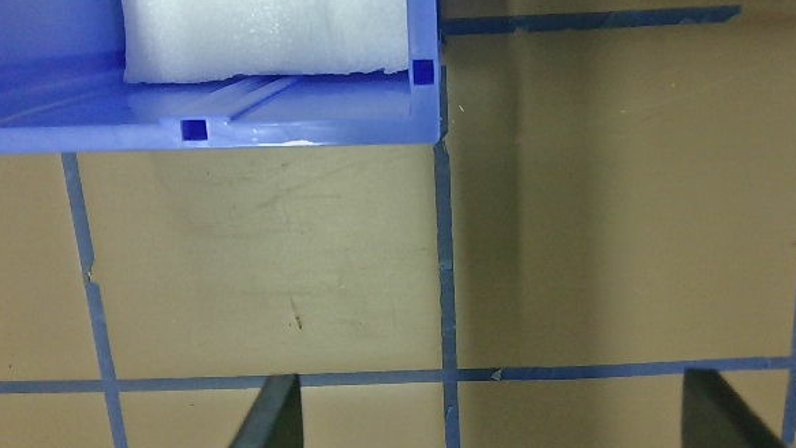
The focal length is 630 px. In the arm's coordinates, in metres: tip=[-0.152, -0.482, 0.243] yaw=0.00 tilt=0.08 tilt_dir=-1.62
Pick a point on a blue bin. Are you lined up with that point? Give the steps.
Blue bin: at (66, 100)
Going straight down, the gripper lands at: (461, 173)
Offset right in the picture: about -0.196 m
Offset up in the picture: about 0.061 m
Picture right, in the arm's axes = (cos(yaw), sin(yaw)) = (cos(0.00), sin(0.00)) = (1.000, 0.000)
Picture up, in the arm's axes = (-sin(yaw), cos(yaw)) = (0.000, 1.000)
Move = offset right * picture right + offset up * picture up = -0.196 * (1.000, 0.000) + 0.061 * (0.000, 1.000) = (-0.196, 0.061) m
New position = tip + move = (-0.152, -0.482) + (-0.196, 0.061) = (-0.348, -0.421) m
Distance to move = sqrt((-0.196)^2 + 0.061^2) = 0.205 m
Lined up (within 0.02 m)? 0.205 >= 0.02, so no
